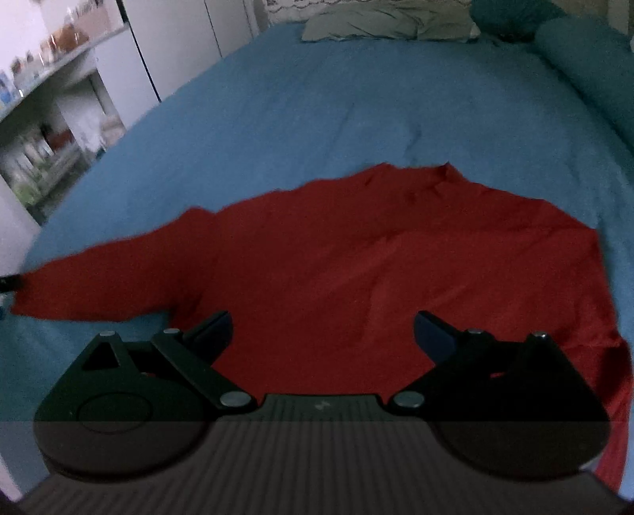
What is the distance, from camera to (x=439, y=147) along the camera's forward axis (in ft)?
1.286

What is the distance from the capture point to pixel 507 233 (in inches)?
10.88

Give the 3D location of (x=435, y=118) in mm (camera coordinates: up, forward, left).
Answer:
(234, 447, -195)

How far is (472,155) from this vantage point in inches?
14.66

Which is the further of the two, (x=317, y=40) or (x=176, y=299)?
(x=317, y=40)

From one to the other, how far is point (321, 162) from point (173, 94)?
25.18 inches

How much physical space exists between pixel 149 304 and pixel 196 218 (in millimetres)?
123

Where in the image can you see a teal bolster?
(587, 66)

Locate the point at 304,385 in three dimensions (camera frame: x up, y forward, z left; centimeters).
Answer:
(-10.5, 21.6, 1.5)

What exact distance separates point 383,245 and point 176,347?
235mm

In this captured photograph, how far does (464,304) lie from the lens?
23.6cm

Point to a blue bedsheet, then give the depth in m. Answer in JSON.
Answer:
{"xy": [358, 98], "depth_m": 0.520}

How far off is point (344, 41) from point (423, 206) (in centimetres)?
89.9

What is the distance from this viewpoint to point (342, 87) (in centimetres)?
56.6

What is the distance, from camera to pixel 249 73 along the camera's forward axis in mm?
719

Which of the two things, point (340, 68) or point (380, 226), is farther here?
point (340, 68)

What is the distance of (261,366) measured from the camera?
22.9 centimetres

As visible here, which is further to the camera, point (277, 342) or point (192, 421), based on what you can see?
point (277, 342)

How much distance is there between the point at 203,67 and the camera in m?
1.065
